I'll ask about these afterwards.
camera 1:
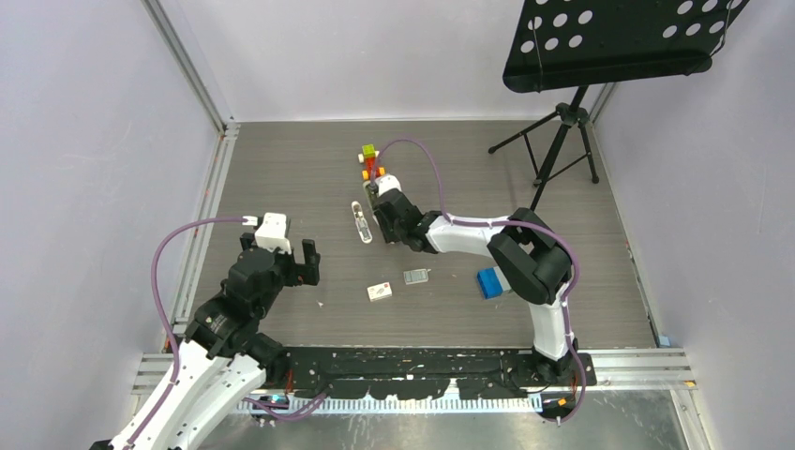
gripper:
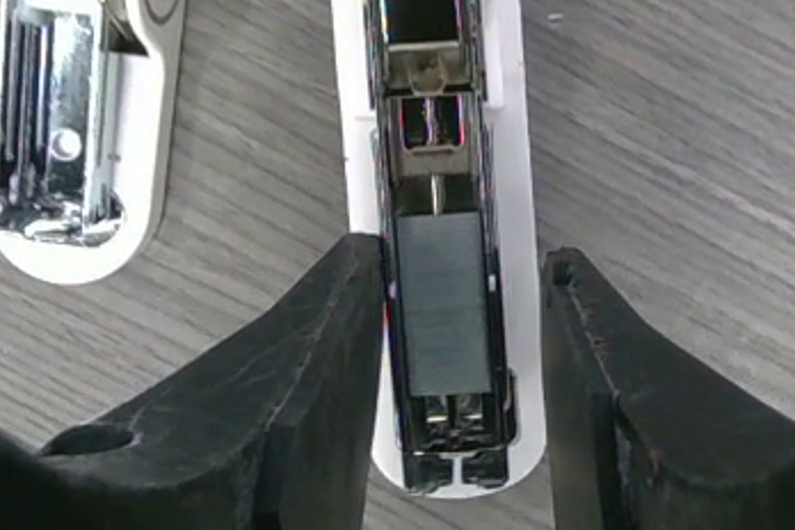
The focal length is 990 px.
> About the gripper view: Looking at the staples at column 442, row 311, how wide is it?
12 millimetres.
